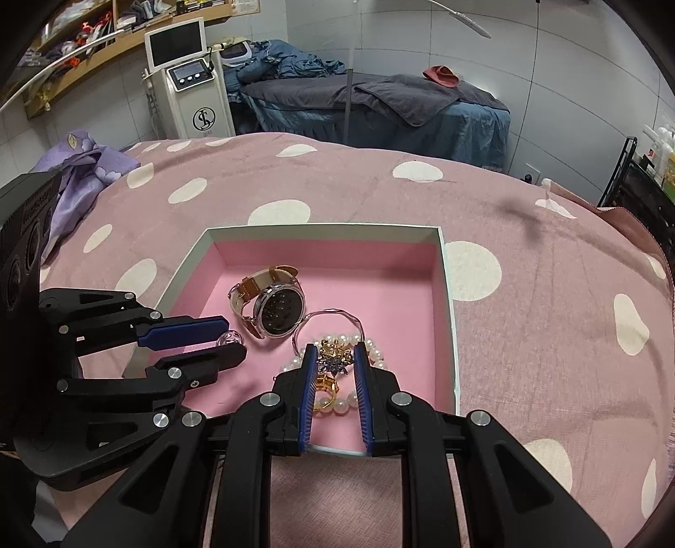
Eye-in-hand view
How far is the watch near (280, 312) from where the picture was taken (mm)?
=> 175 mm
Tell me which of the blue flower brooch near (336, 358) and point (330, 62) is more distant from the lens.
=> Point (330, 62)
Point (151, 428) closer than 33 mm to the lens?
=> No
